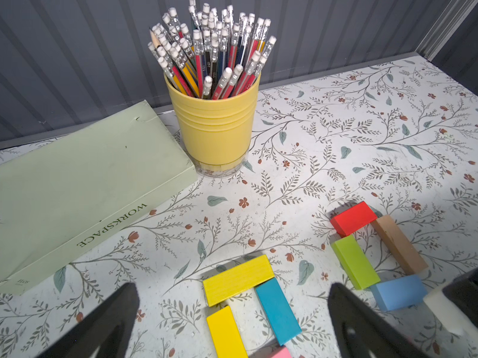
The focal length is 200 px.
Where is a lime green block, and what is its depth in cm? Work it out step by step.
Position in the image: (362, 275)
Edge pixels: (344, 269), (365, 256)
Size in the image = √((365 − 344)² + (269 − 256)²) = 25 px
Actual size ≈ 3.4 cm
Distance = focal length × actual size ÷ size in the image = 200 × 3.4 ÷ 25 = 27.2 cm
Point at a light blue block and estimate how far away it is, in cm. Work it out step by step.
Position in the image: (283, 321)
Edge pixels: (267, 316), (289, 306)
Size in the image = √((289 − 267)² + (316 − 306)²) = 24 px
Actual size ≈ 2.9 cm
Distance = focal length × actual size ÷ size in the image = 200 × 2.9 ÷ 24 = 24.2 cm
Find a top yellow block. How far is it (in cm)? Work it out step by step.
Position in the image: (239, 279)
Edge pixels: (205, 294), (270, 265)
Size in the image = √((270 − 205)² + (294 − 265)²) = 71 px
Actual size ≈ 8.9 cm
Distance = focal length × actual size ÷ size in the image = 200 × 8.9 ÷ 71 = 25.1 cm
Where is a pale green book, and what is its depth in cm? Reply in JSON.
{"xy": [63, 195], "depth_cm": 28.2}
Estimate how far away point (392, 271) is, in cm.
27.6
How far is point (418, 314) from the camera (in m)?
0.25
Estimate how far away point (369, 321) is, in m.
0.07
